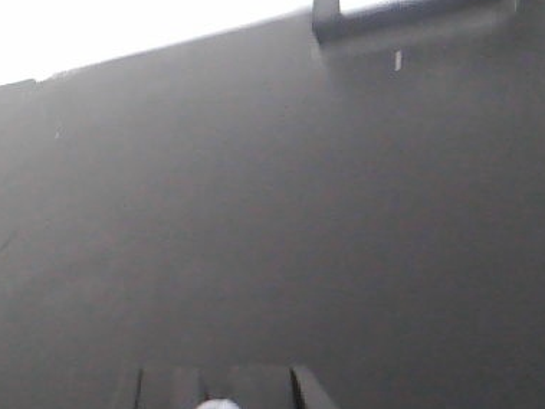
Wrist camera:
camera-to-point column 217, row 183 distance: 47.5 cm
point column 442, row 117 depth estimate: 42.6 cm
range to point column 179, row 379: 10.5 cm
